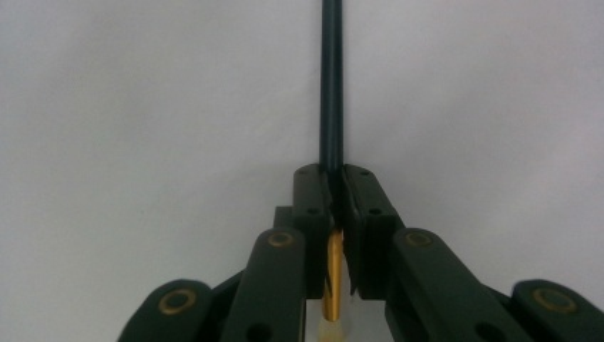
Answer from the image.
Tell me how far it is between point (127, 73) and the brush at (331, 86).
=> Around 7.1 cm
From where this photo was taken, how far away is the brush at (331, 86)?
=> Around 10.5 cm
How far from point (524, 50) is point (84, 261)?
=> Around 17.6 cm
